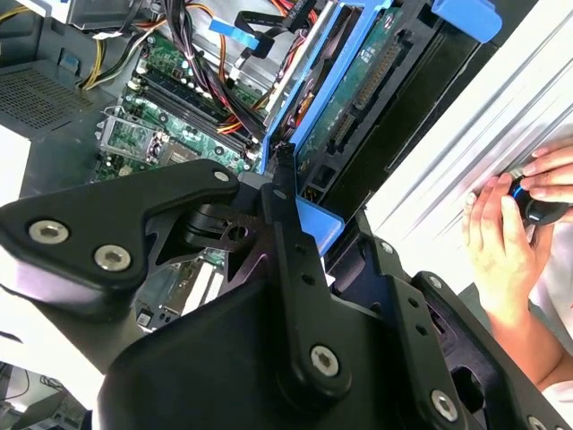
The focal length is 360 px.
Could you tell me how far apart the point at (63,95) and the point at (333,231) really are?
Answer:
roughly 369 mm
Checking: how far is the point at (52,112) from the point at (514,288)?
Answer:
roughly 563 mm
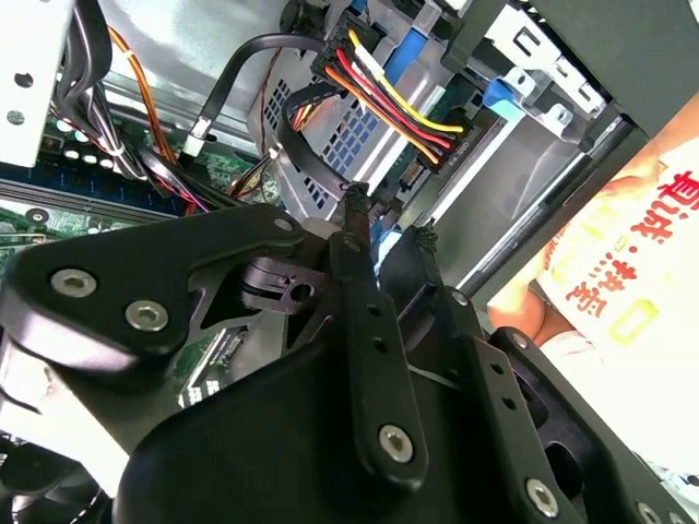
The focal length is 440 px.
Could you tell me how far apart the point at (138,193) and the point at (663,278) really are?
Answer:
roughly 608 mm
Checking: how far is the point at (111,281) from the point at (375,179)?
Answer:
roughly 130 mm
